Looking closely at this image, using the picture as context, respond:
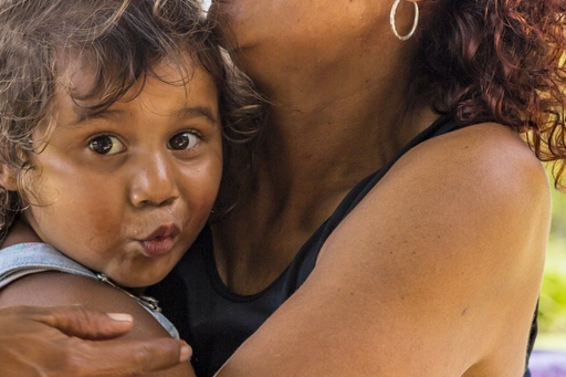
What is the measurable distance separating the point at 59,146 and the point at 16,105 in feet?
0.28

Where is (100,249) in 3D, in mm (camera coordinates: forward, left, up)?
(1260, 197, -65)

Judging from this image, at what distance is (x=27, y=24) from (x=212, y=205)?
11.9 inches

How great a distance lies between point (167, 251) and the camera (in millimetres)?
1286

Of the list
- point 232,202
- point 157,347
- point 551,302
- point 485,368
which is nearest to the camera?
point 157,347

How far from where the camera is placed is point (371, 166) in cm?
147

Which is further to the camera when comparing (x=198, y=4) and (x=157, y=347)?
(x=198, y=4)

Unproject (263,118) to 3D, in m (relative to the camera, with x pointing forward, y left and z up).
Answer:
(1.52, 0.03, 0.09)

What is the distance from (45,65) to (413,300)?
481 mm

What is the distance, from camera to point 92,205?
4.06 ft

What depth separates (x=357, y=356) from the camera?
105cm

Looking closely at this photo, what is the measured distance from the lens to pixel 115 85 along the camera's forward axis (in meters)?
1.22

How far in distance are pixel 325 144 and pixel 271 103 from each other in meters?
0.09

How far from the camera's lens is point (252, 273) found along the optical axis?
1415 mm

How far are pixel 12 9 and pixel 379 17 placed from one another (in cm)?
44

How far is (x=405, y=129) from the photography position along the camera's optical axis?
146 centimetres

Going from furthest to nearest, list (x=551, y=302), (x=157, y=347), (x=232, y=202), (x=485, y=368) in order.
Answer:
1. (x=551, y=302)
2. (x=232, y=202)
3. (x=485, y=368)
4. (x=157, y=347)

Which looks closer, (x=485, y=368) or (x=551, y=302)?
(x=485, y=368)

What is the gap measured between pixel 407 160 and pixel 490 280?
0.53ft

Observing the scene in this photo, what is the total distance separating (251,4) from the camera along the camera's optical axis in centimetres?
139

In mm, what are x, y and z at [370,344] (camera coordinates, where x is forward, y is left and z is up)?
(1059, -77, -138)

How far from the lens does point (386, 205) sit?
3.84 feet
